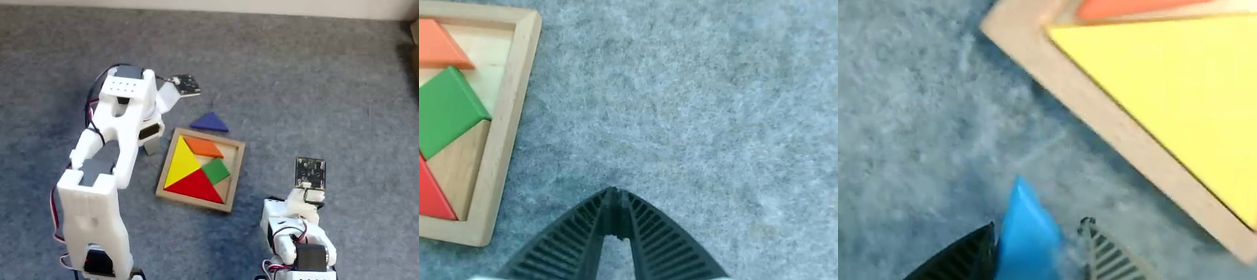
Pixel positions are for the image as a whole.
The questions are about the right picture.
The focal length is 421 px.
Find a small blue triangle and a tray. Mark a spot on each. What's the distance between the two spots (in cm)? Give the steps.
Small blue triangle: pixel (1023, 262), depth ~ 12.6 cm
Tray: pixel (1118, 131), depth ~ 12.1 cm
Gap in the image plane ~ 4.7 cm
Depth gap = 12.6 - 12.1 = 0.5 cm
Straight-line distance = sqrt(gap in the image plane**2 + depth gap**2) = sqrt(4.7**2 + 0.5**2) = 4.7 cm
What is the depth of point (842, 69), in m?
0.118
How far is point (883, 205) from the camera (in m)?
0.139
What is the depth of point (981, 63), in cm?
11.9
